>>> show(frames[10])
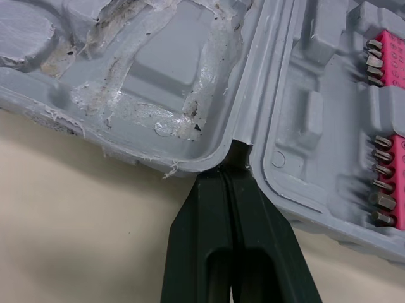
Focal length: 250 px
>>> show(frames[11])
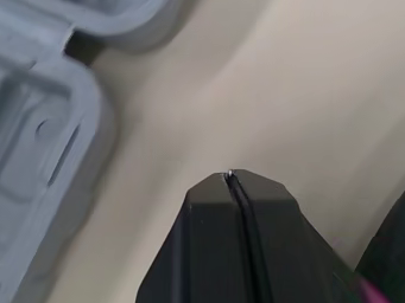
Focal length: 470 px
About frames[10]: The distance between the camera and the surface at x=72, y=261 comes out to 3.3 in.
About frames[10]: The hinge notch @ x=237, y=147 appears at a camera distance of 3.6 in.
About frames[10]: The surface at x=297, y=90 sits 4.9 in from the camera.
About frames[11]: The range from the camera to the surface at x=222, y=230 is 2.8 in.
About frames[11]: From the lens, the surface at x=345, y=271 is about 2.7 in away.
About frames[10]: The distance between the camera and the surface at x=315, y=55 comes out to 5.3 in.
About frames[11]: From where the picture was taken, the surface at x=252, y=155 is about 4.8 in away.
